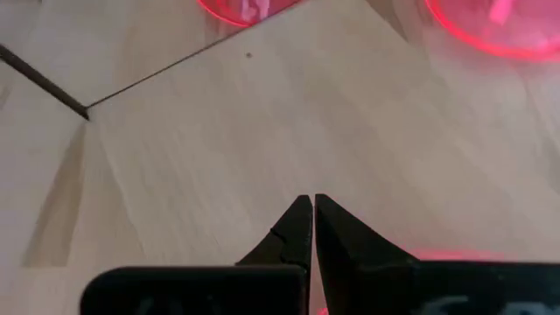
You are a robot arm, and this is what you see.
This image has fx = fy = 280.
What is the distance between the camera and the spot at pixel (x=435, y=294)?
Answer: 1.4 in
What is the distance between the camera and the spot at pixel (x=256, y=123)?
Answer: 8.0 in
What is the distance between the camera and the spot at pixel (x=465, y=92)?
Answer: 8.0 in
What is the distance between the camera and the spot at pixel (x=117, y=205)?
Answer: 7.6 in
